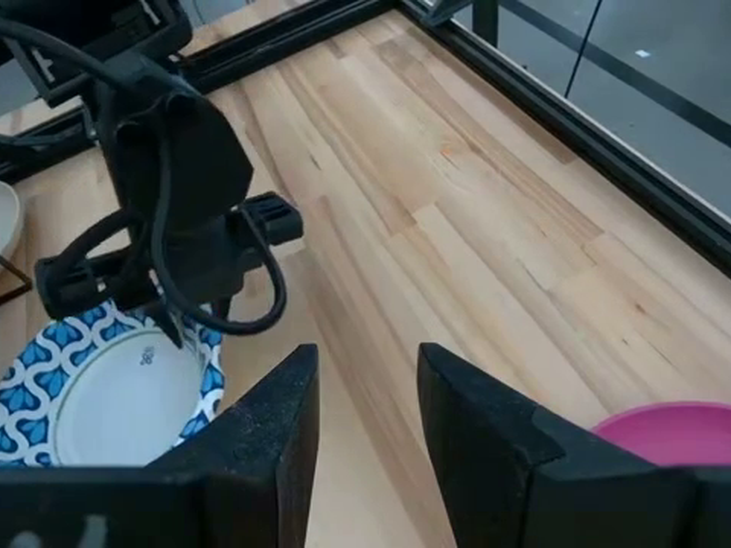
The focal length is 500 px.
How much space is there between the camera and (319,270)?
0.429 m

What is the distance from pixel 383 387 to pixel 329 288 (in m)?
0.100

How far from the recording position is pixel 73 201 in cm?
54.4

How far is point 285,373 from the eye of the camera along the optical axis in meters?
0.086

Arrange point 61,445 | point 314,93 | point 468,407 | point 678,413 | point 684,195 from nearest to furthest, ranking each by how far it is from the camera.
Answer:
point 468,407, point 678,413, point 61,445, point 684,195, point 314,93

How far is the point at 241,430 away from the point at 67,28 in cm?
25.7

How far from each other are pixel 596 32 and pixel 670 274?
1935 millimetres

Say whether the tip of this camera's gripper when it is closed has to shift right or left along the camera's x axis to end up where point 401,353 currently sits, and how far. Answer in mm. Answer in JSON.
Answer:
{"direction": "right", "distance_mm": 24}

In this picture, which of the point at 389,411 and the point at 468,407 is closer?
the point at 468,407

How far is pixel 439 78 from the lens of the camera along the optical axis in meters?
0.555

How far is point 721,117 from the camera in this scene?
158.2cm

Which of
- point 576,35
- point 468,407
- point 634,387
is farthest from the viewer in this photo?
point 576,35

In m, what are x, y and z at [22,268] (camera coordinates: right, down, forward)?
(-0.364, -0.006, 0.493)

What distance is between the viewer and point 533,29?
6.608 feet

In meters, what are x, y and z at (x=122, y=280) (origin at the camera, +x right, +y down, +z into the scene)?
(-0.158, 0.005, 0.308)

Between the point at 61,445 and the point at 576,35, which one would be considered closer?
the point at 61,445

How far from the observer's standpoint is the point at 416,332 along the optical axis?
1.246 ft

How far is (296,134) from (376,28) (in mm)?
209

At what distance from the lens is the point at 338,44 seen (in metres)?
0.630

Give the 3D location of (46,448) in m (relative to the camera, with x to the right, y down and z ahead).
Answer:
(-0.245, 0.134, 0.357)

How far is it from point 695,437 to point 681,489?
0.316m

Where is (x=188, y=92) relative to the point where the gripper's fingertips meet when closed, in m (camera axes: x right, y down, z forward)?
(-0.081, -0.100, 0.103)

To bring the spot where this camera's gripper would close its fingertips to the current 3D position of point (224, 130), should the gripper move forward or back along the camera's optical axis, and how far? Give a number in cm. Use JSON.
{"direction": "forward", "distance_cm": 11.6}

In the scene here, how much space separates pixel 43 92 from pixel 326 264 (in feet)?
0.816

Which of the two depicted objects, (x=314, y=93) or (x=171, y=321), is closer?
(x=171, y=321)

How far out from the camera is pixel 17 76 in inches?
29.89

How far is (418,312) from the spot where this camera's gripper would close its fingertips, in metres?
0.282
